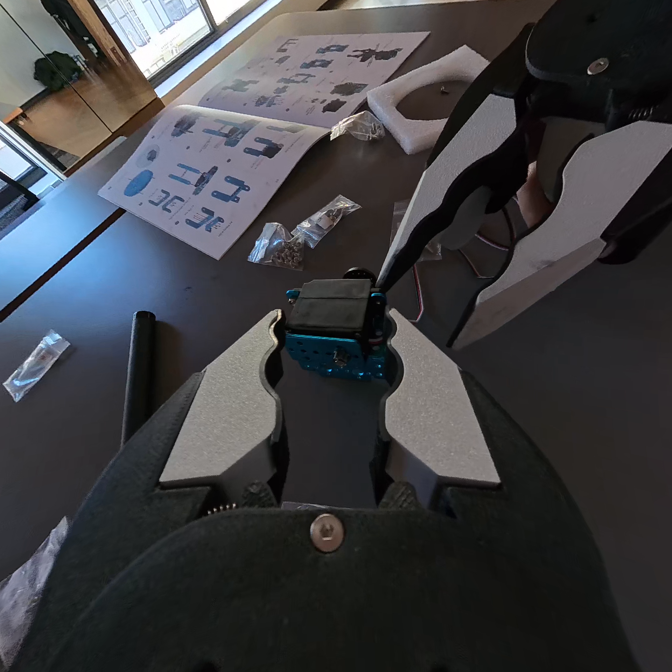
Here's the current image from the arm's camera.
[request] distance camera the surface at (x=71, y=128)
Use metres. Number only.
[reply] 1.990
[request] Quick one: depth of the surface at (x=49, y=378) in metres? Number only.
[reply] 0.257
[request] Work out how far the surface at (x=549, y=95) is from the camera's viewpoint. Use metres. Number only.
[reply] 0.120
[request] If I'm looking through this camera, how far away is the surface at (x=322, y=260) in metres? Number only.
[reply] 0.243
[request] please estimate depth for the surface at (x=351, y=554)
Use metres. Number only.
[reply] 0.047
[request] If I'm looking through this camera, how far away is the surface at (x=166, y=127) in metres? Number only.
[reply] 0.404
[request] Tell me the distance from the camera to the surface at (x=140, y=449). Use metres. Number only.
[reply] 0.069
